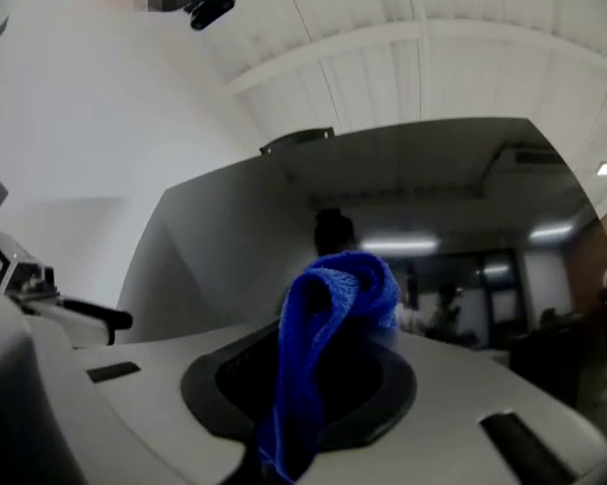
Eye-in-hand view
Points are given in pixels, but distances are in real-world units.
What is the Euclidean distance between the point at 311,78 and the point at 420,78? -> About 35.3 inches
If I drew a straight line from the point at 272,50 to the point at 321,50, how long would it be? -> About 16.5 inches
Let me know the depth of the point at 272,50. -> About 35.9 inches
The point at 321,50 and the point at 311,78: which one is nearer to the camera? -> The point at 321,50
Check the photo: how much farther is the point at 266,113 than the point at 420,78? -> About 20.8 inches
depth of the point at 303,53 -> About 32.9 inches
